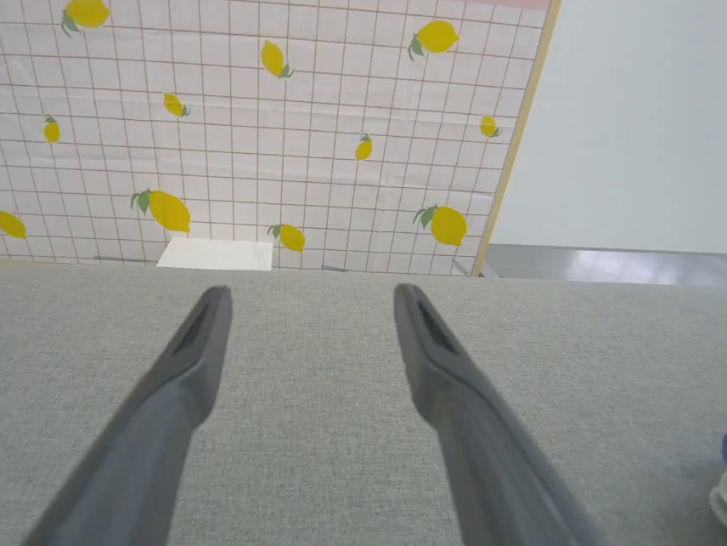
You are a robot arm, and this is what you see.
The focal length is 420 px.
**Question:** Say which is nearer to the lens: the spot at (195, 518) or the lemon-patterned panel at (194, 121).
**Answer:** the spot at (195, 518)

